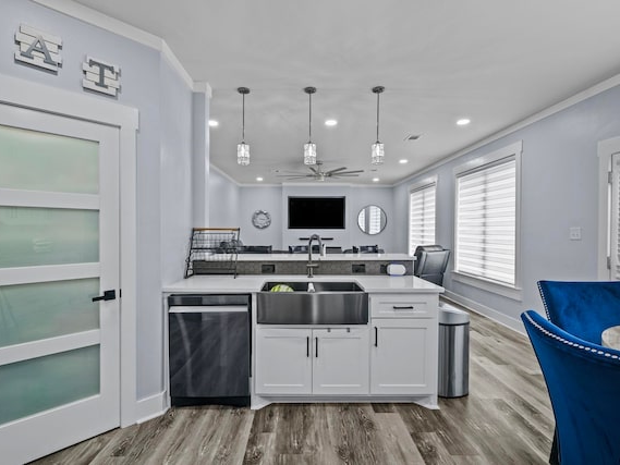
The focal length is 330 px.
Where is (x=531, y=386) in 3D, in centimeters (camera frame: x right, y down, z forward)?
(178, 124, 266)

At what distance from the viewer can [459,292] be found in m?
5.53

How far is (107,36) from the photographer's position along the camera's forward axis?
6.60 ft

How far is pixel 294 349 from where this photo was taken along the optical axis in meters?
2.29

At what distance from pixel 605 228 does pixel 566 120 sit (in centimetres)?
120

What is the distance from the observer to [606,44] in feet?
7.74

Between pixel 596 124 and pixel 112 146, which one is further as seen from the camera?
pixel 596 124

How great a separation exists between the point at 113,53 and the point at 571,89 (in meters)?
3.86

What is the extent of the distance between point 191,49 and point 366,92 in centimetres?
161

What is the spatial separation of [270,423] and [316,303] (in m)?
0.82

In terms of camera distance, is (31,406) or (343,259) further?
(343,259)

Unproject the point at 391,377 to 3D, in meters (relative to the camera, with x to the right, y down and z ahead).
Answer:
(0.57, 1.02, 2.31)

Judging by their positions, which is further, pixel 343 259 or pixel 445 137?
pixel 445 137

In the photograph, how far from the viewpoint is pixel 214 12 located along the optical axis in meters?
2.01

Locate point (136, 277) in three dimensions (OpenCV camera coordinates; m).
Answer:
(-1.13, 0.29, 2.13)

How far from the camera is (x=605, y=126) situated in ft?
9.67

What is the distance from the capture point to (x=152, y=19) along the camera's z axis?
205 cm

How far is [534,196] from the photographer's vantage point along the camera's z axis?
3833 mm

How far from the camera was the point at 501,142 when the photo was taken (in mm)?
4450

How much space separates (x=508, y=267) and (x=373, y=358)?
2947 millimetres

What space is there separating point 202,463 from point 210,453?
0.27 ft

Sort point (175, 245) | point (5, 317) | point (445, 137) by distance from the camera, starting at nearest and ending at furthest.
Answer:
point (5, 317) < point (175, 245) < point (445, 137)

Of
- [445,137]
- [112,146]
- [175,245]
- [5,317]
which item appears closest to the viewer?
[5,317]
